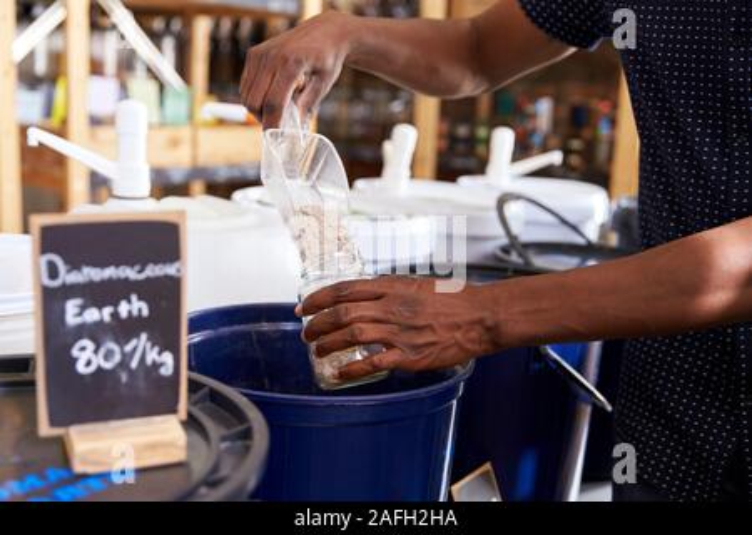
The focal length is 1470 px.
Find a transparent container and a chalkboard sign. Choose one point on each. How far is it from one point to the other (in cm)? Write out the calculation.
Transparent container: pixel (341, 356), depth ≈ 151.7 cm
Chalkboard sign: pixel (109, 318), depth ≈ 122.5 cm
Gap in the image plane ≈ 19.3 cm
Depth gap = 151.7 - 122.5 = 29.2 cm
Distance = sqrt(gap in the image plane^2 + depth gap^2) = sqrt(19.3^2 + 29.2^2) = 35.0 cm
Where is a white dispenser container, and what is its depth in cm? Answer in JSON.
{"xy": [213, 224], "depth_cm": 185.7}
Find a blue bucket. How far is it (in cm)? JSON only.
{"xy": [330, 425], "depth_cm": 142.3}
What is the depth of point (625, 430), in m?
1.806
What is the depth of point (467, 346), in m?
1.382
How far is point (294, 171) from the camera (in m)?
1.703
